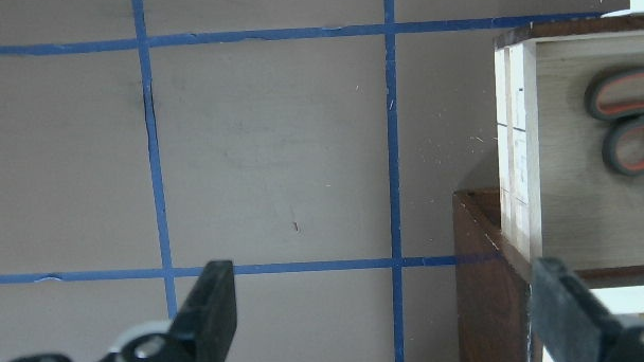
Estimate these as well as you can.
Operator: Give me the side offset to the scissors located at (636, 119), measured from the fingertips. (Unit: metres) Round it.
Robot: right by 0.19 m
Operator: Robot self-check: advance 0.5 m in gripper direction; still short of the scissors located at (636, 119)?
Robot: no
